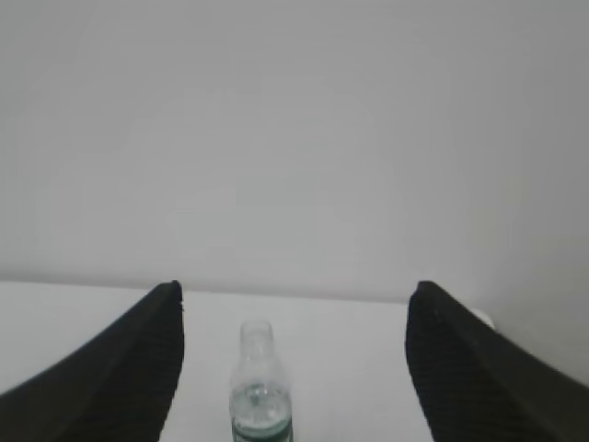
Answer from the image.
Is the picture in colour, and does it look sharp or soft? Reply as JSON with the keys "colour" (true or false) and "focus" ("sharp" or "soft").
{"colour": true, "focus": "soft"}

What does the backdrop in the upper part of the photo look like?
Plain and grey

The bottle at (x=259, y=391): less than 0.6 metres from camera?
Yes.

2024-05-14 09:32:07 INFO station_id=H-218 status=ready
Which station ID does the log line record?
The log line records the station ID H-218.

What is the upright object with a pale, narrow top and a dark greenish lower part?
A bottle

